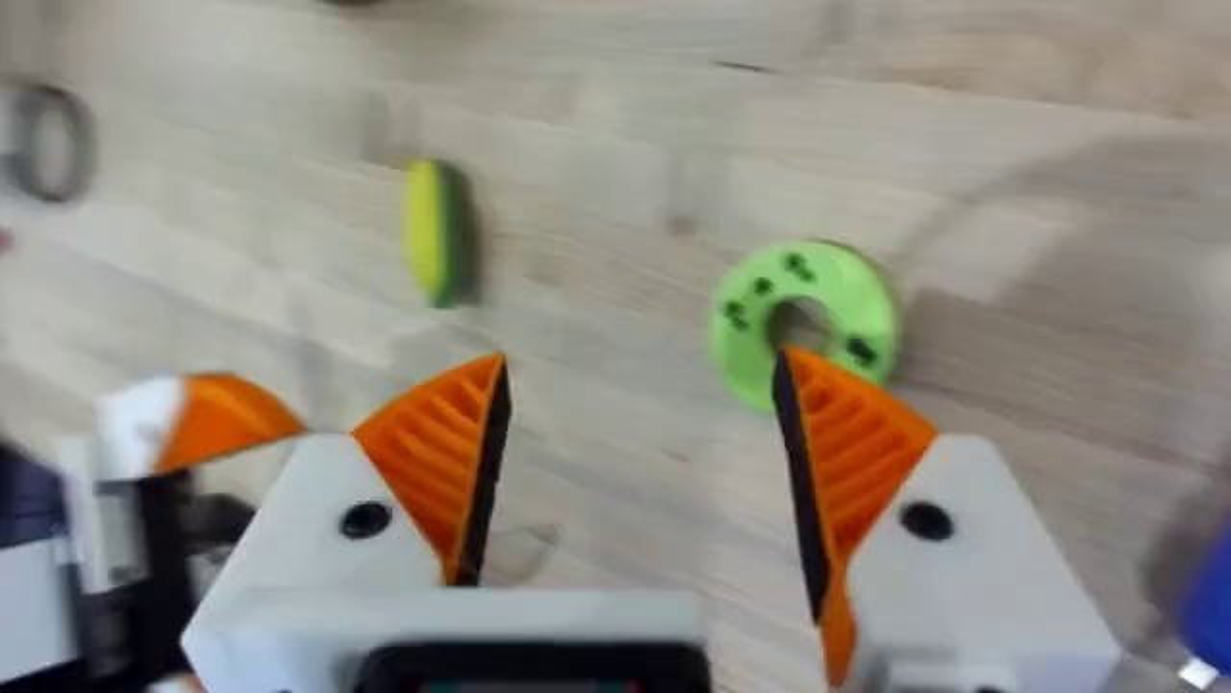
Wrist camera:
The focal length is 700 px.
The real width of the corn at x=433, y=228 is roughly 41 millimetres.
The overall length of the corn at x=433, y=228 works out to 88 millimetres.
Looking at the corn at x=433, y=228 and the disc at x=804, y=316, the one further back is the corn.
